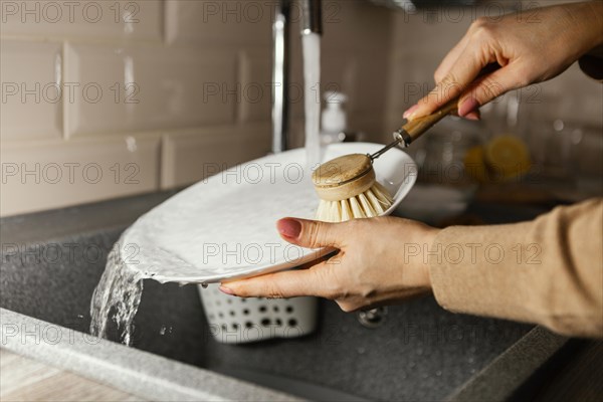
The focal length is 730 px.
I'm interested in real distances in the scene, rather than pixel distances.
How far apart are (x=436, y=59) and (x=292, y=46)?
47cm

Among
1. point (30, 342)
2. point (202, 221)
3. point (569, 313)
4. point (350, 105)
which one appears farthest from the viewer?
point (350, 105)

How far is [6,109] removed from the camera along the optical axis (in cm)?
77

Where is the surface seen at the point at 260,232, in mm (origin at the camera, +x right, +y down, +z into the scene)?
(-36, 28, 649)

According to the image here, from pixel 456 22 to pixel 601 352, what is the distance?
3.61 ft

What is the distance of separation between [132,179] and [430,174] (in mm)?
642

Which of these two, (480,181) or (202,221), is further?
(480,181)

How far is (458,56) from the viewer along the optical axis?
0.77 metres

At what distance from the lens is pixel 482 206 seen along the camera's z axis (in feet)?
3.73

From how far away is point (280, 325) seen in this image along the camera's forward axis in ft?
2.93

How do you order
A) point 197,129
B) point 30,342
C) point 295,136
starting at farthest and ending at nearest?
point 295,136, point 197,129, point 30,342

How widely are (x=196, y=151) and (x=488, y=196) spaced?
1.61 ft

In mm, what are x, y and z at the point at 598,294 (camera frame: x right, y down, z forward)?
(177, 56, 436)

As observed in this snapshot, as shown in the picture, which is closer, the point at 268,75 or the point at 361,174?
the point at 361,174

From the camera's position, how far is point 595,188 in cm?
132

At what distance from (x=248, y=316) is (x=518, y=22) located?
44 centimetres

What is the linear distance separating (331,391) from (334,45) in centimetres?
70

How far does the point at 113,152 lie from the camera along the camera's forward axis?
0.90 metres

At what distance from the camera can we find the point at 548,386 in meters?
0.51

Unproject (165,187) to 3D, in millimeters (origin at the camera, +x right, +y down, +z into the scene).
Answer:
(-185, -18, 995)

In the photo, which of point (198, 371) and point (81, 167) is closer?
point (198, 371)

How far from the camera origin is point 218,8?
3.41 ft

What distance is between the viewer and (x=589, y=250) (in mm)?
437
